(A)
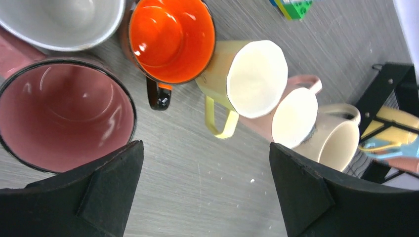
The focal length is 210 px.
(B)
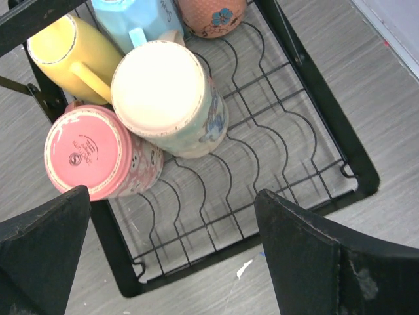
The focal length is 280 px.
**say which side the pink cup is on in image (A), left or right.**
left

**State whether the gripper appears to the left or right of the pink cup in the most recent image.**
right

